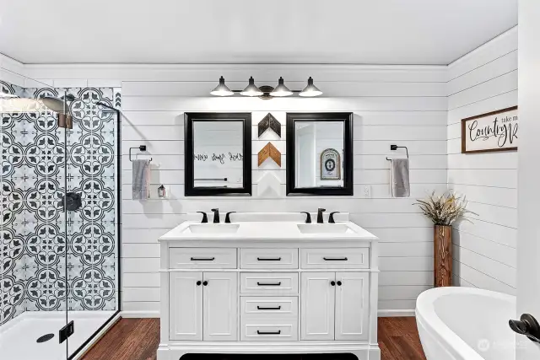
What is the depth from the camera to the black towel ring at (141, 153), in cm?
307.1
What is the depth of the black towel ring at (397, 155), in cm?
310.9
